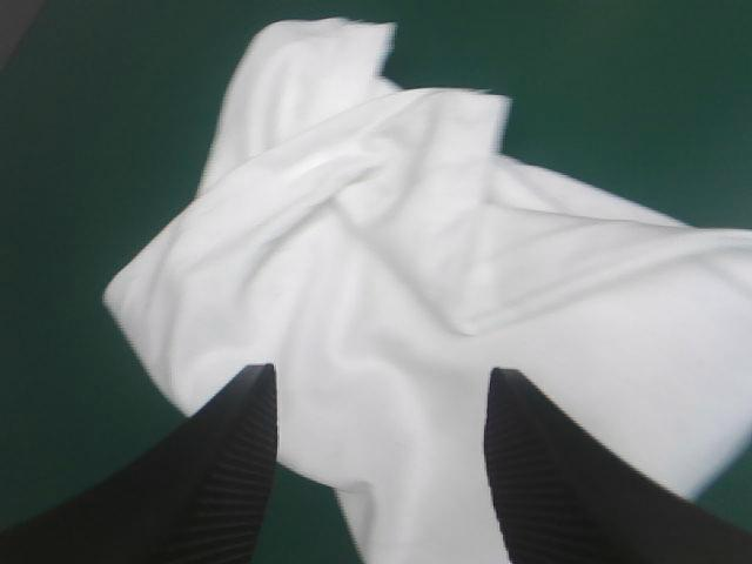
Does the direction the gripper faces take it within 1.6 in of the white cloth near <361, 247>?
yes
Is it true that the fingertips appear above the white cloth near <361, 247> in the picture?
no
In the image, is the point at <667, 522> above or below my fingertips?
below
